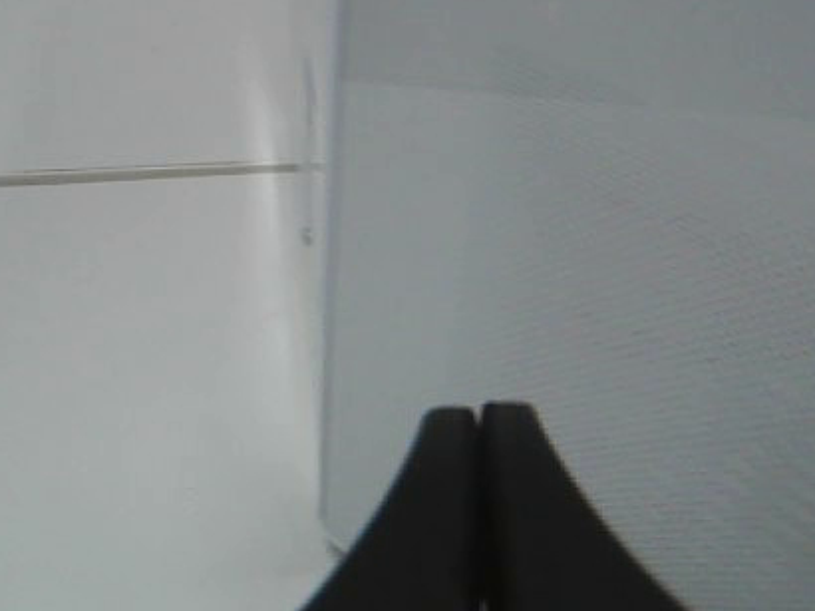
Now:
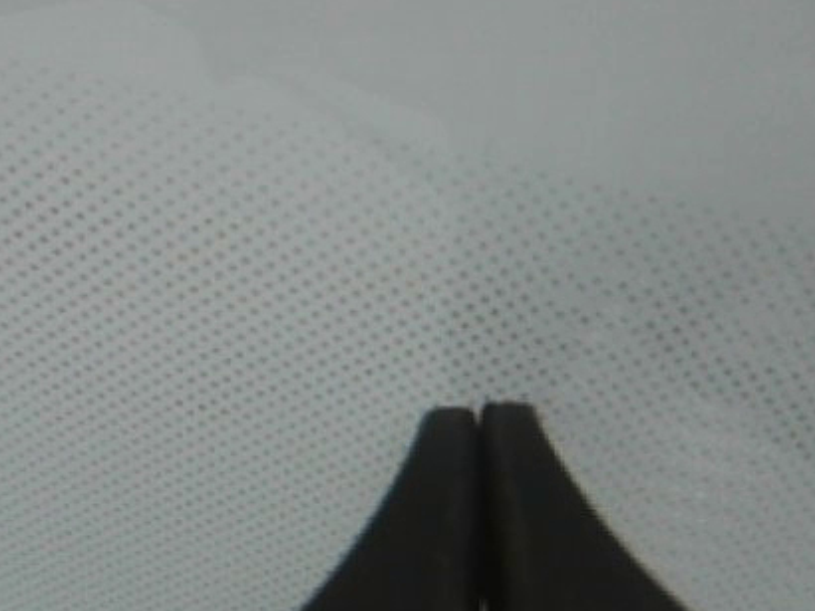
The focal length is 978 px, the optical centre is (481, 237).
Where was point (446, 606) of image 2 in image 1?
on the gripper
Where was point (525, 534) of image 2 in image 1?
on the gripper
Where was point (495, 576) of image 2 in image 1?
on the gripper
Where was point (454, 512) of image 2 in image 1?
on the gripper
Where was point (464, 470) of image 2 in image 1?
on the gripper
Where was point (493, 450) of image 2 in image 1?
on the gripper
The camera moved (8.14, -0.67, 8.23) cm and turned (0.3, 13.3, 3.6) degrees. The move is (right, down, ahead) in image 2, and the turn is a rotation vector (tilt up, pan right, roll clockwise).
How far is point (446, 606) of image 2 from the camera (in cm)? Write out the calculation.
Same point in image 1: it moves with the camera, so can't triangulate
Estimated depth ≈ 7.7 cm
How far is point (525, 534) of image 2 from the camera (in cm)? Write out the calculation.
Same point in image 1: it moves with the camera, so can't triangulate
Estimated depth ≈ 8.7 cm
